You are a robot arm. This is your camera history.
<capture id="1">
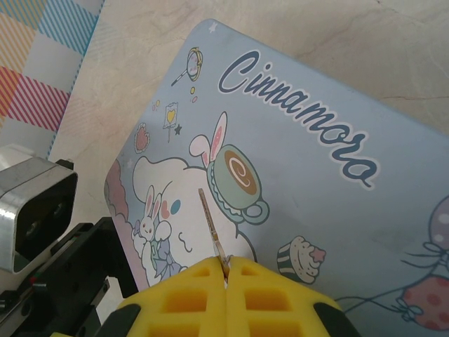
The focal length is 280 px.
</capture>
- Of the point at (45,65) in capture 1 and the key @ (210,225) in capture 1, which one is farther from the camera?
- The point at (45,65) in capture 1.
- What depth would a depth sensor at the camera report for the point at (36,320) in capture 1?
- 5.7 inches.
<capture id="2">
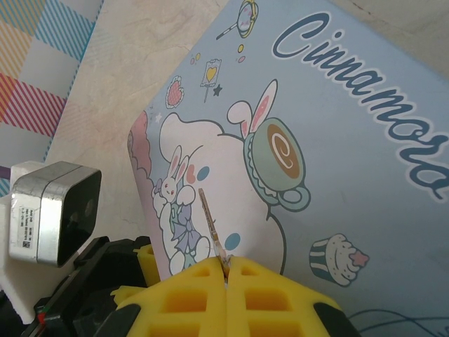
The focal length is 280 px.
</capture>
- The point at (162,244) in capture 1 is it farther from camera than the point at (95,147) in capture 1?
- No.
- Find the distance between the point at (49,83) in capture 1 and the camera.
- 22.0 inches.
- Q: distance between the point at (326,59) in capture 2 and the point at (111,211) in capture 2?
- 11.4 inches.
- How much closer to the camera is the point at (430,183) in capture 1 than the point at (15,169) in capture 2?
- 2.5 inches.
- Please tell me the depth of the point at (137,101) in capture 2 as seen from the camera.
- 13.4 inches.
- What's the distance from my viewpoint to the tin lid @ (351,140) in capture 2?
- 3.3 inches.
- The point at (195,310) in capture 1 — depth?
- 2.9 inches.
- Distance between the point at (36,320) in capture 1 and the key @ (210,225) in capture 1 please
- 4.5 inches.
